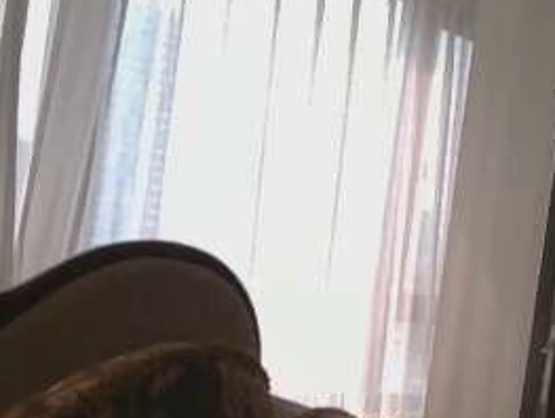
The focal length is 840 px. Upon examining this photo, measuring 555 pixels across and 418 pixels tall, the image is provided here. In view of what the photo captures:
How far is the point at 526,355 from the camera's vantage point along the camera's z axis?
240.5 cm

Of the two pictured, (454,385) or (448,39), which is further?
(448,39)

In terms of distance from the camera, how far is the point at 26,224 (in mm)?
2458

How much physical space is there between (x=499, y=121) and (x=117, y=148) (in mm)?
1192

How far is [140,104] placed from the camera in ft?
8.761

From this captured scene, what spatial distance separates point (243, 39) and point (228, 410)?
4.851 feet

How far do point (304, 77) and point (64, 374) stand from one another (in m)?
1.572

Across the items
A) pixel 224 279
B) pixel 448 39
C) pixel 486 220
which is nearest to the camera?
pixel 224 279

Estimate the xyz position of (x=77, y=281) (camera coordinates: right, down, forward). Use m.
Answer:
(-0.440, 0.165, 1.895)

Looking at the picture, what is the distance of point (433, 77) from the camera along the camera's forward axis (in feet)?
11.167

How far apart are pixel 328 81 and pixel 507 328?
113.8cm

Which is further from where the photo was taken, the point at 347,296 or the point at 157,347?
the point at 347,296

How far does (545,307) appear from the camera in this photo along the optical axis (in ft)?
7.809

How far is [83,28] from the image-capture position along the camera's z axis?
100.89 inches

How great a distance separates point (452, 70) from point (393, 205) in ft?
2.086

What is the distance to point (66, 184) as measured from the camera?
253.5cm

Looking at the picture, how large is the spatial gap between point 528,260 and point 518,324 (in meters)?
0.195

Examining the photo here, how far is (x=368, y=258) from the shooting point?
321.0 cm

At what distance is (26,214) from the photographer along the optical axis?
8.044ft

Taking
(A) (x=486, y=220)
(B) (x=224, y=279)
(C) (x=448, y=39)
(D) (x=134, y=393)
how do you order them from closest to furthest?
(D) (x=134, y=393)
(B) (x=224, y=279)
(A) (x=486, y=220)
(C) (x=448, y=39)

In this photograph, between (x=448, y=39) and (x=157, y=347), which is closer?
(x=157, y=347)

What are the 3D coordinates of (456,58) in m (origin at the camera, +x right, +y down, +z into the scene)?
(0.747, -0.622, 3.475)

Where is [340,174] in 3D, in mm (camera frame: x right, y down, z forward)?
(240, -125, 3121)
